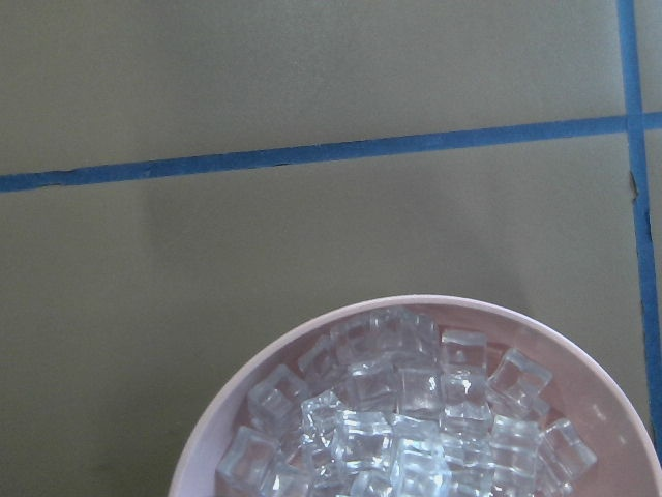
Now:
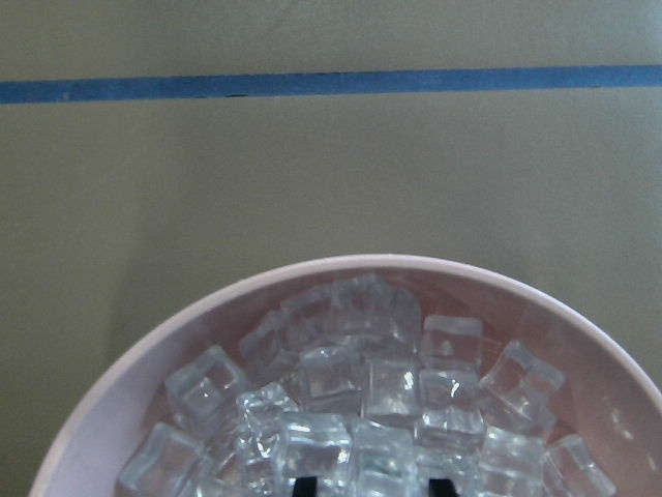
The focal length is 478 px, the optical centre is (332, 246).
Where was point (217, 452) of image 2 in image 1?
[286, 447]
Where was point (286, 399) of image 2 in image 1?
[337, 402]
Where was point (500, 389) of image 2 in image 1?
[502, 386]
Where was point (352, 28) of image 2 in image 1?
[368, 105]
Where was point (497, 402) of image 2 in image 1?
[500, 396]
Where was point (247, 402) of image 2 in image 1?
[310, 406]
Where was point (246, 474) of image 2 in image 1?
[312, 462]
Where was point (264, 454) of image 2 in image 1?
[326, 445]
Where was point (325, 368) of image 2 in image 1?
[367, 377]
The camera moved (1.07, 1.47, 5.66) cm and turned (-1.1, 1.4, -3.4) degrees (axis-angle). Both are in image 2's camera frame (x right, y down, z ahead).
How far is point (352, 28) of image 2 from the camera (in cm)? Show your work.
Match in image 1: (368, 105)
Lens distortion: small
Corrected for the turn = (368, 105) rotated by (1.1, -1.4, 3.4) degrees = (365, 97)
Parallax in y = 97 - 28 = 69 px
Pixels from centre = 97 - 246 = -149 px
Depth = (focal length * move down - pixels from centre * move ahead) / parallax = (478 * 1.47 - (-149) * 5.66) / 69 = (702.66 - (-843.34)) / 69 = 1546 / 69 = 22.4 cm
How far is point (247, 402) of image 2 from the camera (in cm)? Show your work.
Match in image 1: (310, 406)
Lens distortion: small
Corrected for the turn = (310, 406) rotated by (1.1, -1.4, 3.4) degrees = (289, 394)
Parallax in x = 289 - 247 = 42 px
Pixels from centre = 289 - 332 = -43 px
Depth = (focal length * move right - pixels from centre * move ahead) / parallax = (478 * 1.07 - (-43) * 5.66) / 42 = (511.46 - (-243.38)) / 42 = 754.84 / 42 = 18.0 cm
